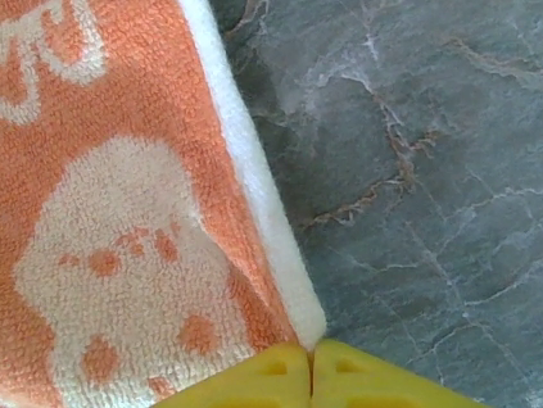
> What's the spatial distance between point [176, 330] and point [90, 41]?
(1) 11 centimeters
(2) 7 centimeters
(2) 7 centimeters
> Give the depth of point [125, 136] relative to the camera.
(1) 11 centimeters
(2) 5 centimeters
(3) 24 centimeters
(1) 11 centimeters
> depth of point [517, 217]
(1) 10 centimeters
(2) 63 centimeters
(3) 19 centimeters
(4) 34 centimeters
(1) 10 centimeters
